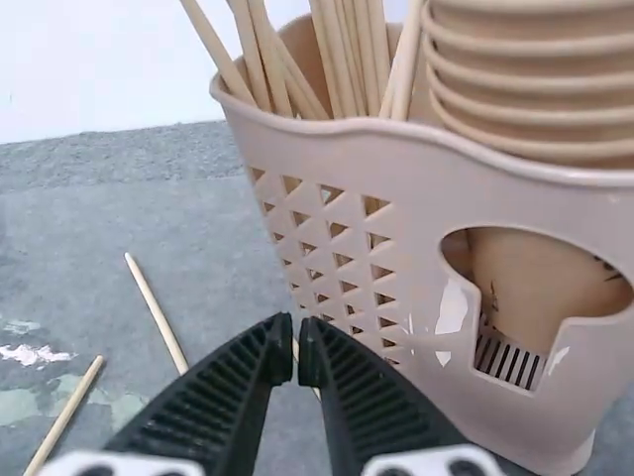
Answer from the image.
**In this picture, how far from the camera is the mat near (25, 428)?
A) 250 mm
B) 369 mm**
A)

**What depth would a depth sensor at the camera report for the basket wall near (396, 217)?
A) 283 mm
B) 68 mm
C) 139 mm**
C)

**Estimate depth: pixel (298, 245).
A) 499 mm
B) 824 mm
C) 183 mm
D) 303 mm**
C)

